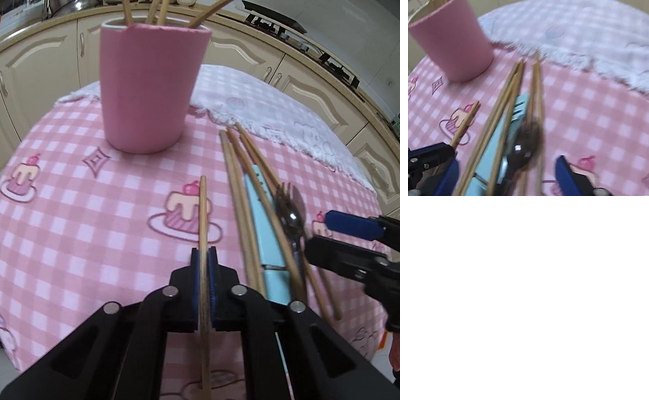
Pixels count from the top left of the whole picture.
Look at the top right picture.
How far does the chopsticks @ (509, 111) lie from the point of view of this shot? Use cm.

Roughly 18.2 cm.

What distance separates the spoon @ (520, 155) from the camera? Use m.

Roughly 0.142 m.

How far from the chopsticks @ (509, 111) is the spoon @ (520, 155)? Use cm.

Roughly 5.5 cm.

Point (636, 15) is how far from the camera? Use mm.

Roughly 233 mm.

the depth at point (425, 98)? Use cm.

Roughly 23.3 cm.

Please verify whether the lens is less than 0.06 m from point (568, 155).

No.

